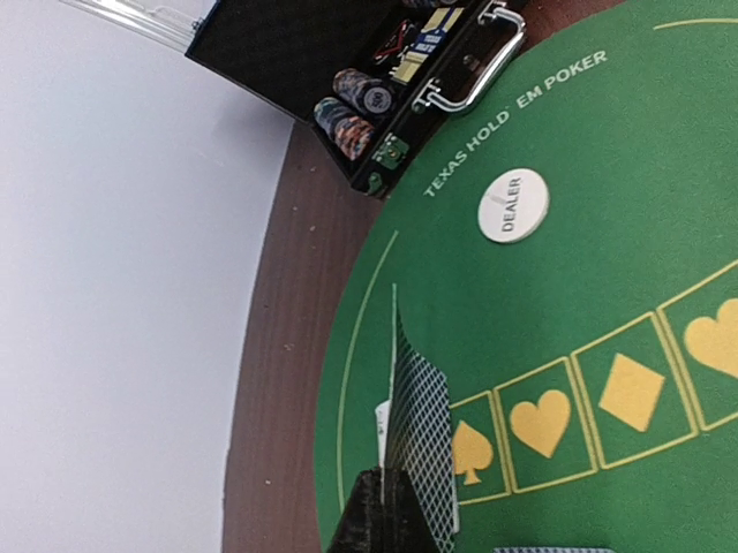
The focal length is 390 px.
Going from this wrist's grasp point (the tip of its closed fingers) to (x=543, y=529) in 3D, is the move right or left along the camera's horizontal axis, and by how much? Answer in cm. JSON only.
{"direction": "right", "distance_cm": 7.2}

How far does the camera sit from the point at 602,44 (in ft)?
0.61

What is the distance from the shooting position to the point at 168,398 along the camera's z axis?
43.2cm

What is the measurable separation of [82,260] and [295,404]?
341mm

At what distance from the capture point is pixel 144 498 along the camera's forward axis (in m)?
0.37

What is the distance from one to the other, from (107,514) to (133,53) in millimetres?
703

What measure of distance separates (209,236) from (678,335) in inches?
21.79

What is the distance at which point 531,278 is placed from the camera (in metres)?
0.19

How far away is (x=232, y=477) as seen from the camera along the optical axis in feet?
1.38

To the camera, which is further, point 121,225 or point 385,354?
point 121,225

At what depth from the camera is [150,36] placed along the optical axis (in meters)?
0.52

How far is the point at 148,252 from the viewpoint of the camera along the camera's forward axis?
0.46 meters

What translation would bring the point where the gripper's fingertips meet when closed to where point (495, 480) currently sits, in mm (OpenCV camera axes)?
(55, 42, 76)

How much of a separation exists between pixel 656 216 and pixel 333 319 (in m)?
0.26

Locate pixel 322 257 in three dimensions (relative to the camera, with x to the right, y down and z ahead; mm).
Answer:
(-59, -31, 393)

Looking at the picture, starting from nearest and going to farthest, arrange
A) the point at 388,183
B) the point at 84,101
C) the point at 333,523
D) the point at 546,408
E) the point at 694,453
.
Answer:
the point at 694,453, the point at 546,408, the point at 333,523, the point at 388,183, the point at 84,101

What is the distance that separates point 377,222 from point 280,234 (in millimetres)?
234

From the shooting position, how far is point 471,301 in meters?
0.22

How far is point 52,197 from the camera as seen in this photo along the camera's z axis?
1.249 feet

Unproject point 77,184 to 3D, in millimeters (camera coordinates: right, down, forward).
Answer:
(-414, -141, 408)

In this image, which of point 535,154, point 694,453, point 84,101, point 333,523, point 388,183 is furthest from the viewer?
point 84,101

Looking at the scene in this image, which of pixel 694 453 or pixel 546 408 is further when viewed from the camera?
pixel 546 408

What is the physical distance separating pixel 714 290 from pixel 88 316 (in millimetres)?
569

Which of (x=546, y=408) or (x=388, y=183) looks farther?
(x=388, y=183)

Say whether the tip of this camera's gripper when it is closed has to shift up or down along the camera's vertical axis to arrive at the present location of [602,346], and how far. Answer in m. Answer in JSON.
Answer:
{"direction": "up", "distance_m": 0.027}

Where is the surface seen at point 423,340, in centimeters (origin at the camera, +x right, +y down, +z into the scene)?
(2.7, 3.3, 24.1)

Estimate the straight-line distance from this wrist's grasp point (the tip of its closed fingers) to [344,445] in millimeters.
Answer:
189
